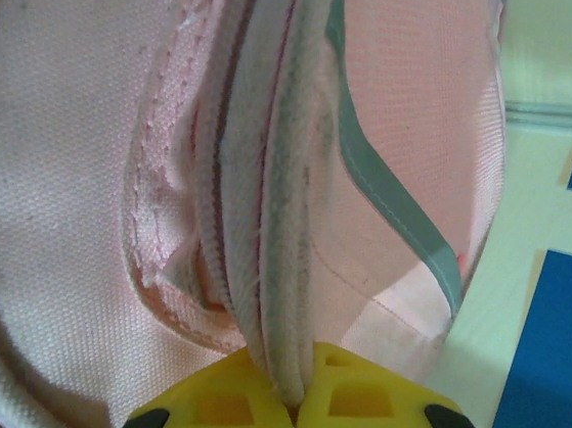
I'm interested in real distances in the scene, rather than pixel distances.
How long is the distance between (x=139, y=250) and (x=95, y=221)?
0.011m

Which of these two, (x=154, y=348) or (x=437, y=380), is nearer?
(x=154, y=348)

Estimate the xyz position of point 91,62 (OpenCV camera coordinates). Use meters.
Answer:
(-0.039, -0.030, 0.080)

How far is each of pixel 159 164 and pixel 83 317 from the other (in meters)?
0.039

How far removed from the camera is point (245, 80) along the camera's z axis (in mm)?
65

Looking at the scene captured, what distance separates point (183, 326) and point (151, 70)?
0.190 ft

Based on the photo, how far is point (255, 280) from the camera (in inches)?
2.69

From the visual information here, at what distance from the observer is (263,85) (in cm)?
6.4

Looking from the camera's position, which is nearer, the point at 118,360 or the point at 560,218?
the point at 118,360

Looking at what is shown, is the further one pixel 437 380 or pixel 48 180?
pixel 437 380

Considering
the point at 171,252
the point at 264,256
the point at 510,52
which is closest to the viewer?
the point at 264,256

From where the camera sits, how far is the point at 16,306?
0.278 feet

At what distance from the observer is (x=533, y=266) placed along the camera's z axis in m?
0.661

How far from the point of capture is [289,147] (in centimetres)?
6.4

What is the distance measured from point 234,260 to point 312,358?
1.14 inches

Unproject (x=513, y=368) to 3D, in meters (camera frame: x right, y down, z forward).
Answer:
(0.363, 0.247, 0.633)

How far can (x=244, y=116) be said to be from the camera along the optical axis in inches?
2.57

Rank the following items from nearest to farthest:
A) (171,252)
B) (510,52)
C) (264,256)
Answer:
(264,256) → (171,252) → (510,52)

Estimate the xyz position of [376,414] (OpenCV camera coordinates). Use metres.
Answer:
(0.016, 0.036, 0.071)

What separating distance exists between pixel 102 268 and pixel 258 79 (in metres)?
0.056

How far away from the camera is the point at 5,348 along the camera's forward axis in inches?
3.36

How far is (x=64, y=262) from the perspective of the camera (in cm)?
8.7

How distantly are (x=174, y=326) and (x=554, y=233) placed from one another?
0.737m
